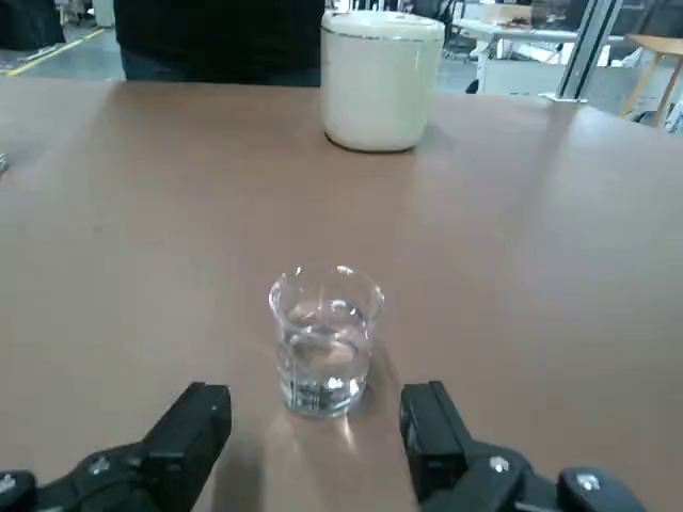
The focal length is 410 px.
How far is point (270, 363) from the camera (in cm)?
22.2
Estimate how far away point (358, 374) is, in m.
0.192
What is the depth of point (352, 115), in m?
0.465
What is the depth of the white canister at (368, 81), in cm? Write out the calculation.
Physical span: about 12.6 cm
Endpoints: (322, 81), (434, 81)
Span in pixels = 434 - 322 = 112 px
Distance = focal length * physical span / span in pixels = 410 * 12.6 / 112 = 46.1 cm
